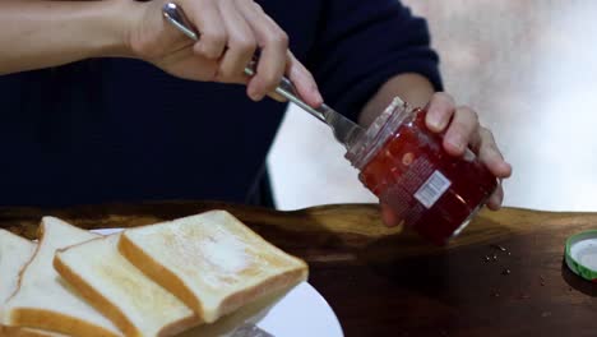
> Judging from the image, how far is the slice of white bread at x=211, y=262 from the point at x=544, y=276?
[A] 17 in
[B] 10 in
[C] 6 in
[B]
> Between the point at x=8, y=135 and the glass jam jar at x=420, y=174, how far is it?
[A] 7 in
[B] 16 in
[B]
> The point at x=8, y=135 closer than 100 in to the lens?
[A] No
[B] Yes
[B]
> please estimate depth for the glass jam jar
[A] 79 in
[B] 170 in
[C] 37 in
[D] 364 in
[C]
> Could you estimate how far the slice of white bread at x=211, y=262 is from the camera?
[A] 54 in
[B] 127 in
[C] 83 in
[D] 35 in
[D]
